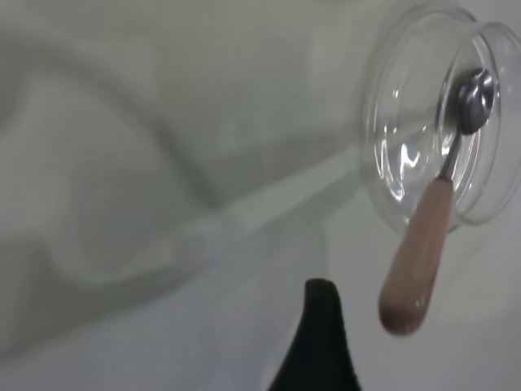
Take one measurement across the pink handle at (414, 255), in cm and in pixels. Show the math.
Actual span ≈ 1.0 cm
Endpoints: (398, 250), (438, 263)
Apparent span = √((438 - 398)² + (263 - 250)²) = 42 px
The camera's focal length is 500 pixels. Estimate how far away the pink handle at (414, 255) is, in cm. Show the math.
Distance from the camera = focal length · actual span / apparent span = 500 · 1.0 / 42 = 11.9 cm
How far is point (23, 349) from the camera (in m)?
0.116
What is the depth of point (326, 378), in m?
0.084
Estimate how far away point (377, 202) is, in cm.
20.2
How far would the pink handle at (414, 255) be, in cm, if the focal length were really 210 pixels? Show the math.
Distance from the camera = focal length · actual span / apparent span = 210 · 1.0 / 42 = 5.0 cm
